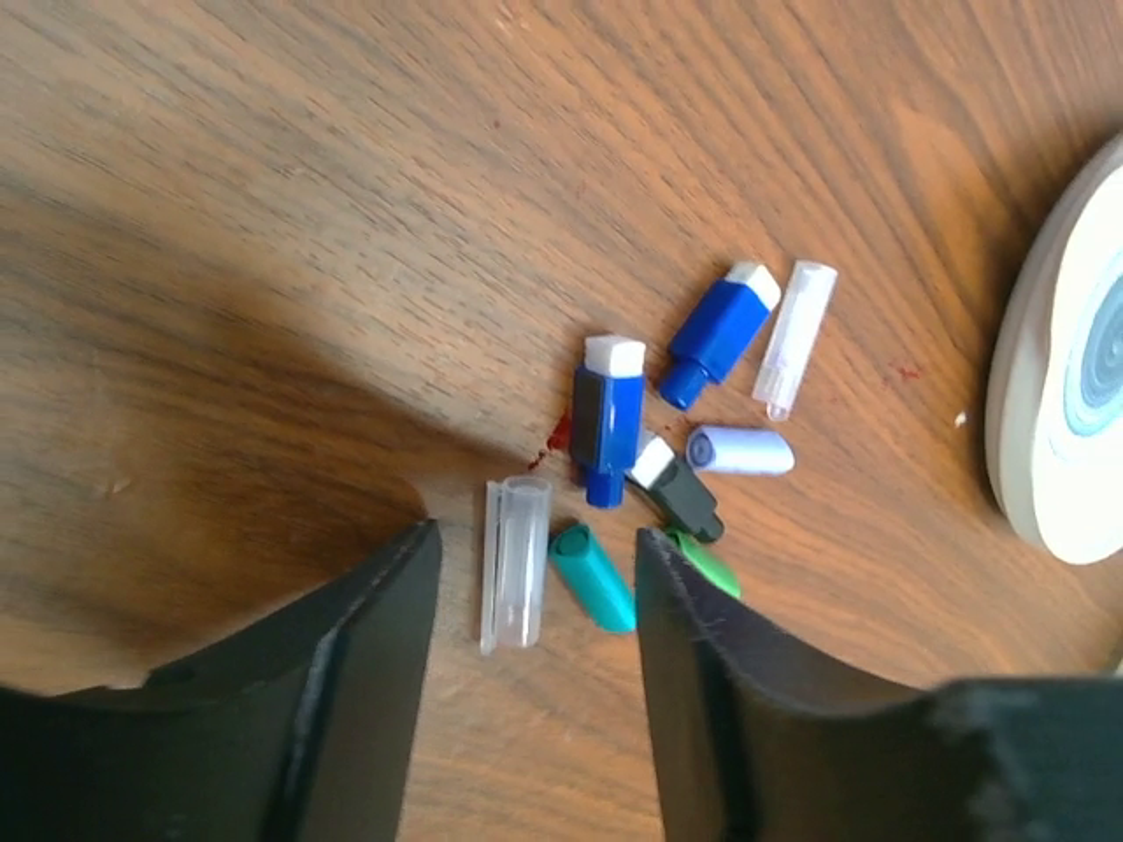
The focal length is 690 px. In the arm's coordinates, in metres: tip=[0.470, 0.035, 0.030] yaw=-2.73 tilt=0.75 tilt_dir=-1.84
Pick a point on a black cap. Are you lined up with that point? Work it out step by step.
Black cap: at (678, 488)
Spot straight below the gripper: (519, 527)
Gap right in the picture ≈ 0.043 m
Gap up in the picture ≈ 0.002 m
Picture right, in the arm's axes = (cos(yaw), sin(yaw)) = (cos(-2.73), sin(-2.73)) = (-0.916, -0.400)
Picture up, in the arm's axes = (-sin(yaw), cos(yaw)) = (0.400, -0.916)
Move = gap right × picture right + gap up × picture up = 0.043 × (-0.916, -0.400) + 0.002 × (0.400, -0.916) = (-0.039, -0.019) m
Target = tip + move = (0.470, 0.035) + (-0.039, -0.019) = (0.431, 0.016) m
Distance to move = √((-0.039)² + (-0.019)²) = 0.043 m
Lined up (within 0.02 m)? 0.043 ≥ 0.02, so no
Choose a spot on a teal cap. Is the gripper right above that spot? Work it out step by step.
Teal cap: at (593, 574)
Spot straight below the gripper: (519, 527)
Gap right in the picture ≈ 0.021 m
Gap up in the picture ≈ -0.018 m
Picture right, in the arm's axes = (cos(yaw), sin(yaw)) = (cos(-2.73), sin(-2.73)) = (-0.916, -0.400)
Picture up, in the arm's axes = (-sin(yaw), cos(yaw)) = (0.400, -0.916)
Move = gap right × picture right + gap up × picture up = 0.021 × (-0.916, -0.400) + (-0.018) × (0.400, -0.916) = (-0.026, 0.008) m
Target = tip + move = (0.470, 0.035) + (-0.026, 0.008) = (0.444, 0.043) m
Distance to move = √((-0.026)² + 0.008²) = 0.027 m
Lined up (within 0.02 m)? 0.027 ≥ 0.02, so no
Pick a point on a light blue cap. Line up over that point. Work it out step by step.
Light blue cap: at (739, 453)
Spot straight below the gripper: (519, 527)
Gap right in the picture ≈ 0.065 m
Gap up in the picture ≈ 0.007 m
Picture right, in the arm's axes = (cos(yaw), sin(yaw)) = (cos(-2.73), sin(-2.73)) = (-0.916, -0.400)
Picture up, in the arm's axes = (-sin(yaw), cos(yaw)) = (0.400, -0.916)
Move = gap right × picture right + gap up × picture up = 0.065 × (-0.916, -0.400) + 0.007 × (0.400, -0.916) = (-0.057, -0.032) m
Target = tip + move = (0.470, 0.035) + (-0.057, -0.032) = (0.413, 0.003) m
Distance to move = √((-0.057)² + (-0.032)²) = 0.065 m
Lined up to begin with (within 0.02 m)? 0.065 ≥ 0.02, so no
